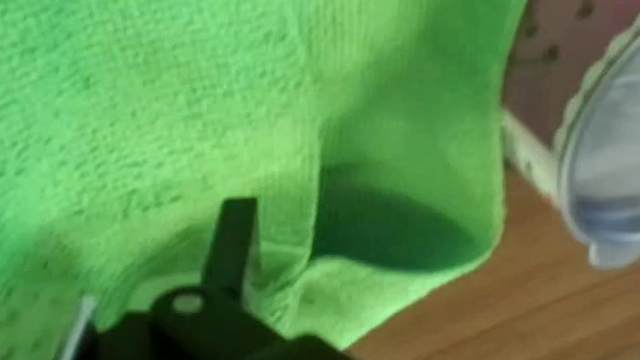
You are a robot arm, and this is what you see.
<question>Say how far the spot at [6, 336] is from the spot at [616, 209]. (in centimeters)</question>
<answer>15 centimeters</answer>
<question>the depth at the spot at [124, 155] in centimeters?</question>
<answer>17 centimeters</answer>
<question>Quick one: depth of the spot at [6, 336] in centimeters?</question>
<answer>11 centimeters</answer>
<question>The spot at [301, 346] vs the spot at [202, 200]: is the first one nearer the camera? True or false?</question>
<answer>true</answer>
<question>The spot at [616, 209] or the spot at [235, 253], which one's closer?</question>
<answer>the spot at [235, 253]</answer>
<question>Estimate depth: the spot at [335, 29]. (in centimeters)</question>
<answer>18 centimeters</answer>
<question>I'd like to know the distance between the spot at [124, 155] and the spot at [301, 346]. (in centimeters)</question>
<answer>9 centimeters</answer>
